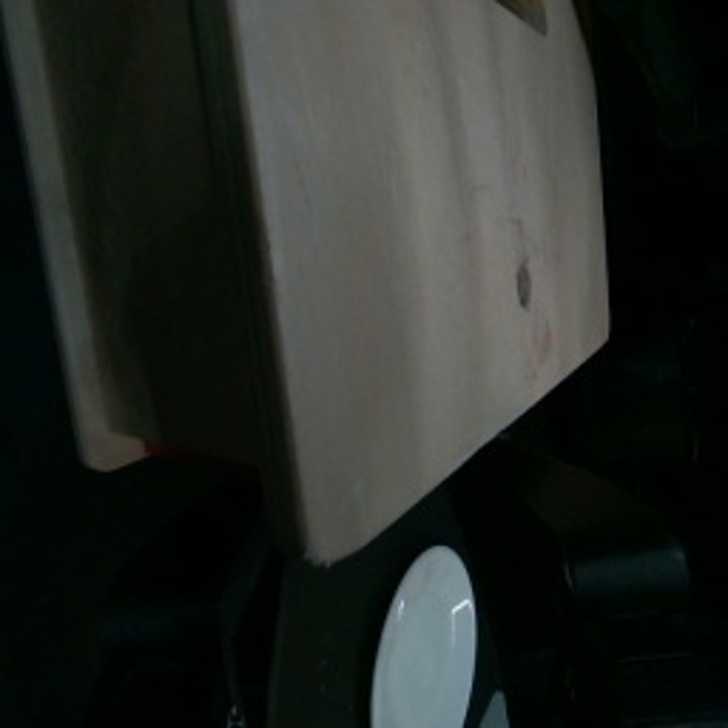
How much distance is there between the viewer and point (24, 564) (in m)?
0.121

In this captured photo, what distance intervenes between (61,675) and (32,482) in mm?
43

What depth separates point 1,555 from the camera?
118 millimetres

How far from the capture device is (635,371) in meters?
0.383

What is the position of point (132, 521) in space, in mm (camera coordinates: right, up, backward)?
(-74, -37, -140)

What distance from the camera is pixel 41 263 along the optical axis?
0.409 ft

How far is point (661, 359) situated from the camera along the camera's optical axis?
0.380 meters

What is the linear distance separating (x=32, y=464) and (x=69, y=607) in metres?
0.033

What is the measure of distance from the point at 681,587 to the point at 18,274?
162 mm

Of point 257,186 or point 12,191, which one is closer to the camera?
point 257,186

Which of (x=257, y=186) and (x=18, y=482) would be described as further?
(x=18, y=482)

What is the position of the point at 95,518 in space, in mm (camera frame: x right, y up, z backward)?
(-81, -34, -133)

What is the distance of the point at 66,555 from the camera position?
0.419 feet

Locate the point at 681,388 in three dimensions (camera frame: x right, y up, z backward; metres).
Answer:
(0.271, -0.013, -0.379)

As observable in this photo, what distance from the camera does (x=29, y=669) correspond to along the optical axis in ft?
0.400

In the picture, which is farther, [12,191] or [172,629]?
[12,191]

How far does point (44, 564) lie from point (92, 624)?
20 mm

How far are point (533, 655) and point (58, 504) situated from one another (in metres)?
0.130

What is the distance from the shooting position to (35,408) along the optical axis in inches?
4.85

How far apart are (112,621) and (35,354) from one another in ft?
0.272

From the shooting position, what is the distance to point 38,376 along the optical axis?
0.406 ft
